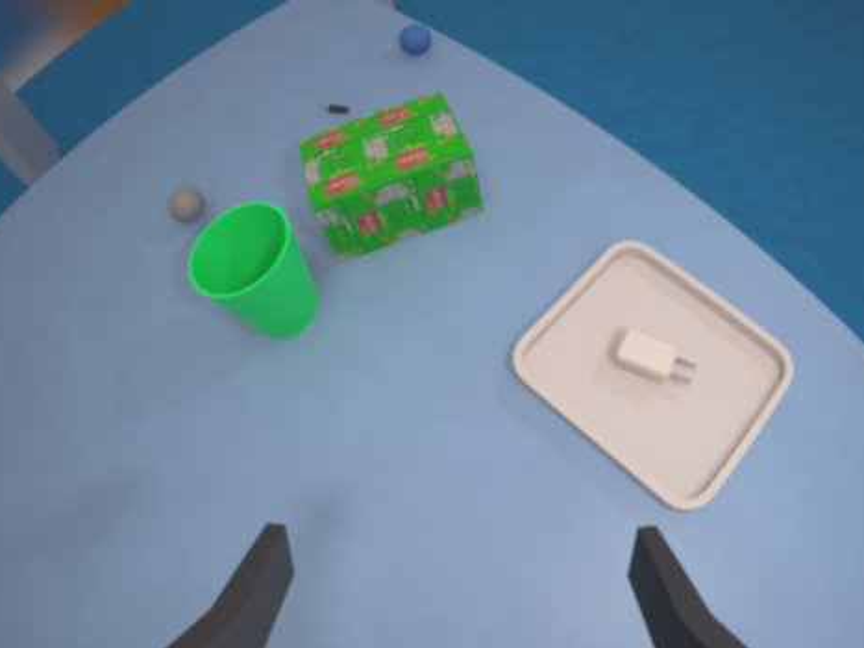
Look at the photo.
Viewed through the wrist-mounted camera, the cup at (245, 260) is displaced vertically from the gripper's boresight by 1.8 cm up.
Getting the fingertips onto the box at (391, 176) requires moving 5.5 cm to the left, 8.2 cm up and 32.6 cm forward.
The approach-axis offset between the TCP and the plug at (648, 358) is 25.4 cm.
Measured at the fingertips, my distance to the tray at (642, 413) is 29.0 cm.
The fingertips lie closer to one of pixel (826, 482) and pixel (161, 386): pixel (826, 482).
